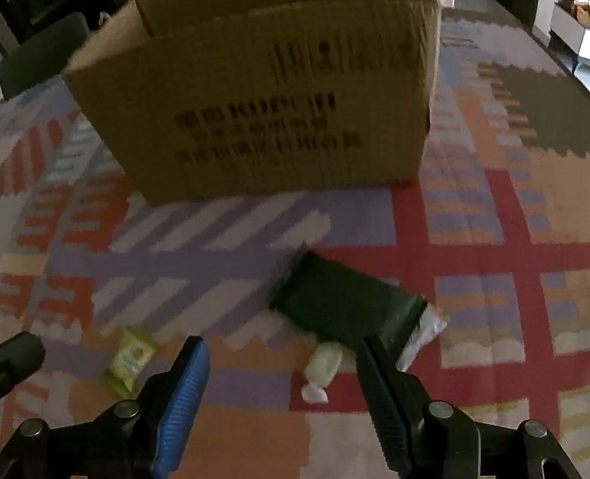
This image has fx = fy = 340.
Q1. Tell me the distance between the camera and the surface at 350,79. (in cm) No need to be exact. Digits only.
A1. 17

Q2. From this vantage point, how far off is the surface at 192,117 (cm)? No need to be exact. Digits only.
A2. 20

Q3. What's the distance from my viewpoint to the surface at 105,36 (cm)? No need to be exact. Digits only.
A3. 20

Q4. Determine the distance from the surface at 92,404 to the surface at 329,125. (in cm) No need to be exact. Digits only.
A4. 26

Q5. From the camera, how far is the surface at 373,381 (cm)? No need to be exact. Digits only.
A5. 9

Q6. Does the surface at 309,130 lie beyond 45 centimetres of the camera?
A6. No.

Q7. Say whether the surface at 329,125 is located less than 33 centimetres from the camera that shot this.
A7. Yes.

